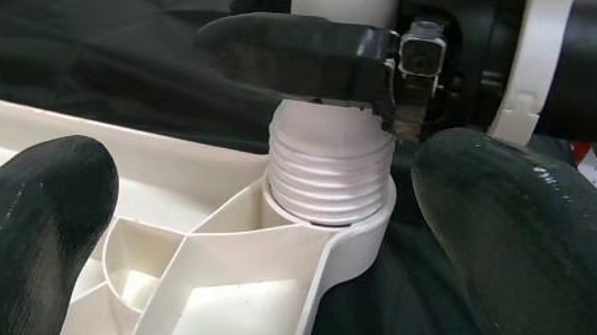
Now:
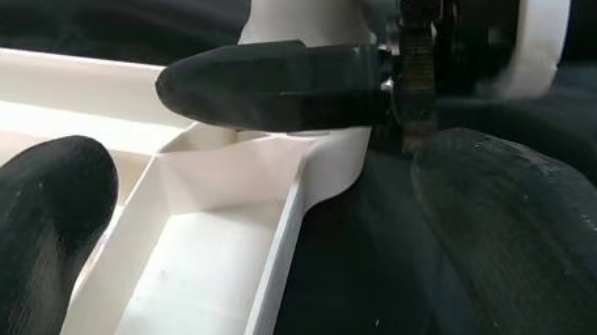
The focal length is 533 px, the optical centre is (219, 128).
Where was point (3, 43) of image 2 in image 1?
[5, 94]
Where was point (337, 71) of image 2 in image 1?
moved
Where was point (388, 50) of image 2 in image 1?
moved
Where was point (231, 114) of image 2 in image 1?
moved
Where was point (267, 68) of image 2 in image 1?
moved
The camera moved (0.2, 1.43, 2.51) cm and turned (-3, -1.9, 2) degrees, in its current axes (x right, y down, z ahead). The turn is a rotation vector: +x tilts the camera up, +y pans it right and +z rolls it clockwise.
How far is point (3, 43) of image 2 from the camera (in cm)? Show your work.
Match in image 1: (5, 94)
Lens distortion: small
Corrected for the turn = (5, 94) rotated by (3, 1.9, -2) degrees = (23, 74)
Shift in y = 74 − 43 = 31 px
Pixels from centre = 74 − 128 = -54 px
Depth = (focal length × move down − pixels from centre × move ahead) ÷ shift = (533 × 1.43 − (-54) × 2.51) ÷ 31 = (762.19 − (-135.54)) ÷ 31 = 897.73 ÷ 31 = 29.0 cm
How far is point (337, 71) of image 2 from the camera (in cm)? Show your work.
Match in image 1: it moved, so can't triangulate
Estimated depth ≈ 14.7 cm
